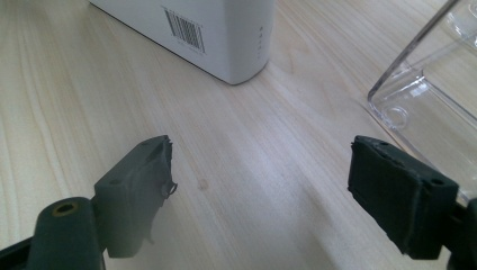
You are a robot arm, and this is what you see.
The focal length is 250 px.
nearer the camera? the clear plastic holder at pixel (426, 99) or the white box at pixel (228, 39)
the white box
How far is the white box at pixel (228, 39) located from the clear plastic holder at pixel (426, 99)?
approx. 13.1 cm
